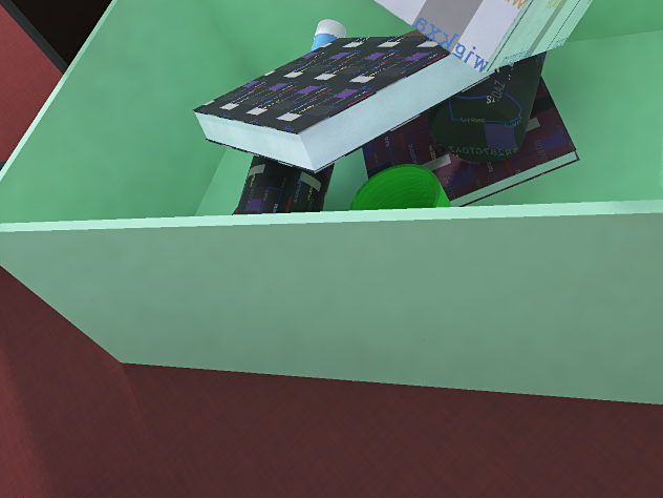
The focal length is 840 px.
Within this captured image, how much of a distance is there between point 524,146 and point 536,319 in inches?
10.56

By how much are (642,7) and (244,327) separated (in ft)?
1.565

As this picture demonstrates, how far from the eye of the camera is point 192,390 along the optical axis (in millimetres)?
790

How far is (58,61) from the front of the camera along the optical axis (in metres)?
1.016

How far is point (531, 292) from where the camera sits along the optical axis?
0.516m

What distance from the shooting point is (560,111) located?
79.1cm

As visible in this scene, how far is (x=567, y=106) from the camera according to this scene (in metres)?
0.791

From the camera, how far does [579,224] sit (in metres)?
0.445

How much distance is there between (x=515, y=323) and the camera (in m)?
0.553

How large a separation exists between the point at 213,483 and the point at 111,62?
0.417m

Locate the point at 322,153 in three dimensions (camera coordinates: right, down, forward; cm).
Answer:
(-0.6, -6.3, 55.9)

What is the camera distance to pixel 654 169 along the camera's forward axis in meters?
0.704

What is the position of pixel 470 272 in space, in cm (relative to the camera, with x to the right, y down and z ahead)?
(8.6, 1.5, 51.8)

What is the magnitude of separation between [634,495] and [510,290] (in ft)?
0.559

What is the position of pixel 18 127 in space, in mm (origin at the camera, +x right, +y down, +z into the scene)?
(-463, -179, 1254)

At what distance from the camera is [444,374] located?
25.66 inches
